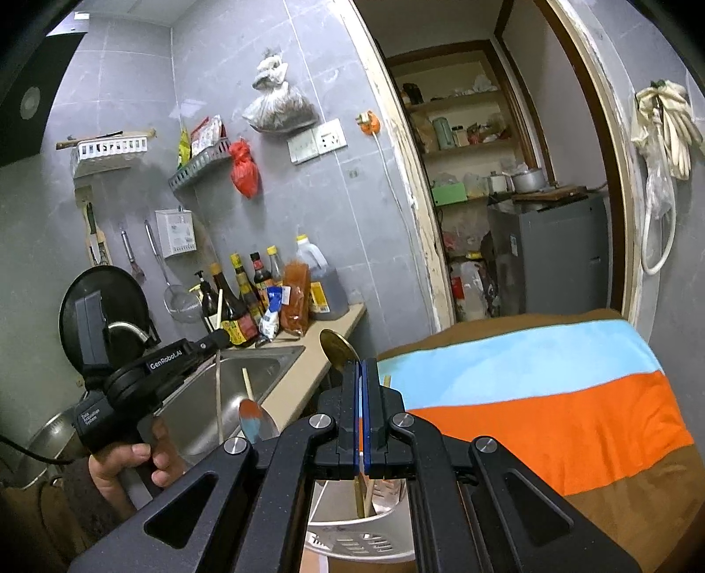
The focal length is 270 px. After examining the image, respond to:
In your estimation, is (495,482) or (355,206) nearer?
(495,482)

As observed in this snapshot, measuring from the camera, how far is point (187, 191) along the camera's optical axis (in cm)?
83.3

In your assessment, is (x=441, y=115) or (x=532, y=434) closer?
(x=532, y=434)

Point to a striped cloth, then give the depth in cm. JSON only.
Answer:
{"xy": [550, 405], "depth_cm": 26.7}

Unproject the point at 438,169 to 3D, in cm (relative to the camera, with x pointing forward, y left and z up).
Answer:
(178.0, -61.7, 94.0)

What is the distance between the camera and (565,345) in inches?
13.41

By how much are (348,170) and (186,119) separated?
746mm

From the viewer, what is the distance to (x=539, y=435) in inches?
9.33

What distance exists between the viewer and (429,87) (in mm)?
1527

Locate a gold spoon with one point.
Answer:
(336, 347)

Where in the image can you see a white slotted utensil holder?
[352,535]

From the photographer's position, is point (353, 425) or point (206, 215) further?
point (206, 215)

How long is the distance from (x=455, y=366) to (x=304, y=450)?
394 millimetres

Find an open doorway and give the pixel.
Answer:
(506,176)

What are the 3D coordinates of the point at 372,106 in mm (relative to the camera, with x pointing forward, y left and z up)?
(599, -48, 516)

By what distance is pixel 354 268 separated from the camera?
31.70 inches

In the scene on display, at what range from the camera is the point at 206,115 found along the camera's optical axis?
72.5cm

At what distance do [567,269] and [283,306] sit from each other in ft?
3.765

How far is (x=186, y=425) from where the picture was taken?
0.574m

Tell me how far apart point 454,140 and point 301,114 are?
1464mm

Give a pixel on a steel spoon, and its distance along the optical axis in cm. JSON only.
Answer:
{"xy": [257, 420], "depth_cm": 20.6}

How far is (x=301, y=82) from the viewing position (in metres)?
0.608
